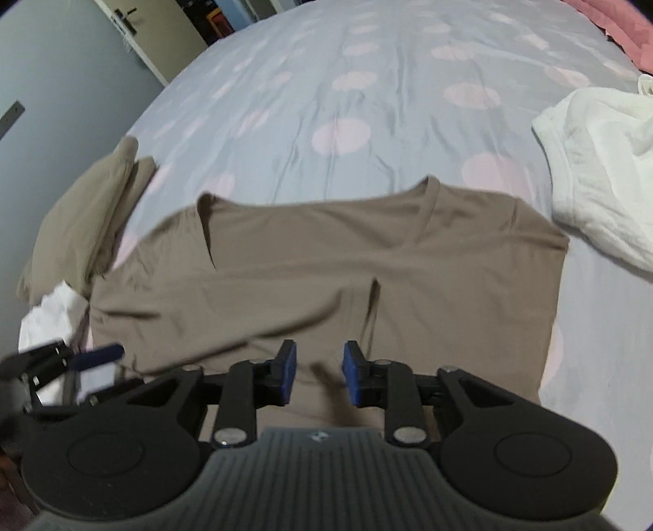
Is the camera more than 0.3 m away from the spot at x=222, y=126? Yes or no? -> yes
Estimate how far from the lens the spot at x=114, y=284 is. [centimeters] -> Maybe 33.9 cm.
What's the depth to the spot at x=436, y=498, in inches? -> About 1.5 in.
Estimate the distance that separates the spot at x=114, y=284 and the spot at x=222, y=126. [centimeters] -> About 32.0 cm apart.
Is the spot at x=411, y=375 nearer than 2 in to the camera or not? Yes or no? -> no
